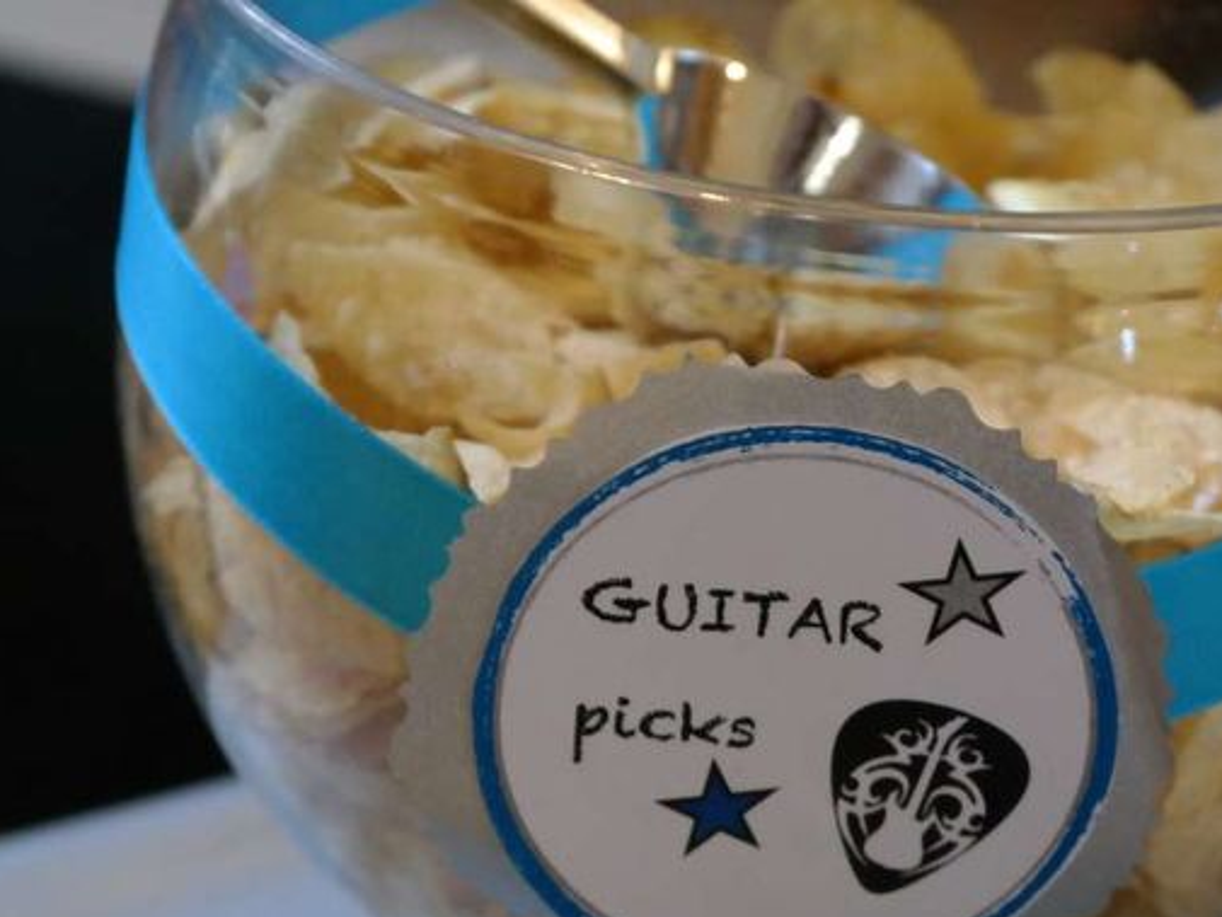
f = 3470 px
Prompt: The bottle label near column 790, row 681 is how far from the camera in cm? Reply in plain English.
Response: It's roughly 40.5 centimeters from the lens.

